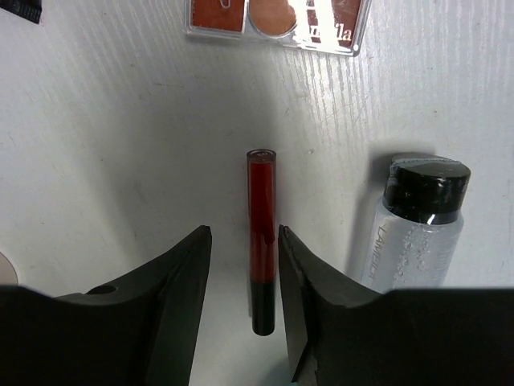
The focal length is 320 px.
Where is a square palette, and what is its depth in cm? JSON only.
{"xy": [277, 20], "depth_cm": 11.5}
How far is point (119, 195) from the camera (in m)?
0.15
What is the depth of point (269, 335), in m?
0.19
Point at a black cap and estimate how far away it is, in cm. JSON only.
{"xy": [426, 188], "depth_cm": 12.1}
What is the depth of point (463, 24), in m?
0.12
